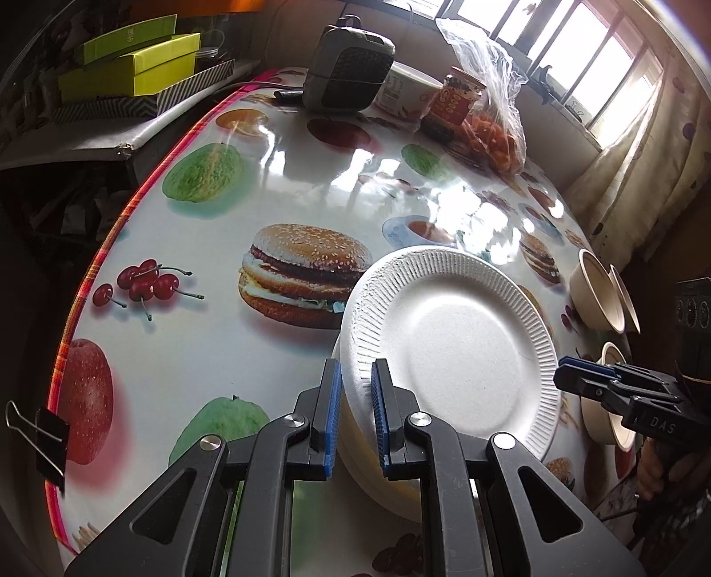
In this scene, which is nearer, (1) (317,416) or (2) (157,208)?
(1) (317,416)

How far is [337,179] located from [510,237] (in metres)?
0.228

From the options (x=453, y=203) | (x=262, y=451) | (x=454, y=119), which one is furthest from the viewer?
(x=454, y=119)

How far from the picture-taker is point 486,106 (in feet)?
1.192

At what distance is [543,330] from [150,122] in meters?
0.497

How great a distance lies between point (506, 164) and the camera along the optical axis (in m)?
0.405

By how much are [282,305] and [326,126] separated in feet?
0.856

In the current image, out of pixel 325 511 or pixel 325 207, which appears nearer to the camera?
pixel 325 511

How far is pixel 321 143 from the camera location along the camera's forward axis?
0.895 feet

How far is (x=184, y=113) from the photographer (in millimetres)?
289

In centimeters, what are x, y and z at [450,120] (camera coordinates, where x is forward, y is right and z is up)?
(35.6, 15.8, 28.9)

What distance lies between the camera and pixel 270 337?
0.508ft

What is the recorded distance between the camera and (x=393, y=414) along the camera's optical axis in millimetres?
82

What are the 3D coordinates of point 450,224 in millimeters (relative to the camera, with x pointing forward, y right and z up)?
(266, 101, 76)

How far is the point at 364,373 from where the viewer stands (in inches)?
5.04

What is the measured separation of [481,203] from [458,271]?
0.640ft

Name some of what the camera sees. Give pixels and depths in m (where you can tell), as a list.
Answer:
- binder clip (40,430)
- white tub (408,92): 0.349 m
- dark heater (350,66): 0.252 m
- white foam plate (458,349): 0.165 m
- fruit-print table (248,208): 0.195 m
- red jar (458,100): 0.324 m

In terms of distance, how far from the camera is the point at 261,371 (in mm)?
144
